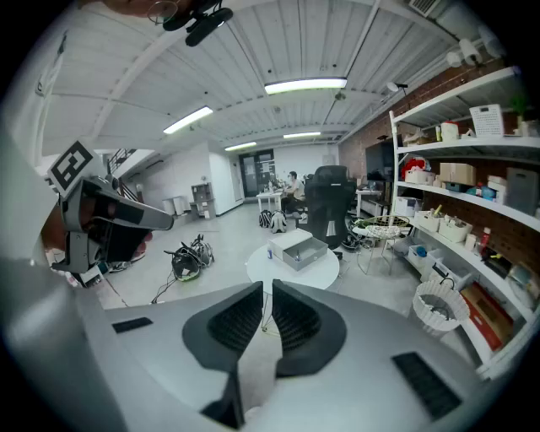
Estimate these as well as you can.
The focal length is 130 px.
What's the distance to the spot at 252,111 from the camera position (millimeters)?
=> 2497 mm.
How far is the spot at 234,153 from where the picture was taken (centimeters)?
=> 506.2 cm.
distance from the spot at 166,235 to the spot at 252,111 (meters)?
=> 3.829 m.
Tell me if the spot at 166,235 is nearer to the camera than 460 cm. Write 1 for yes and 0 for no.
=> 1
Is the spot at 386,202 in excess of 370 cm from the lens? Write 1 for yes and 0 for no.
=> 0
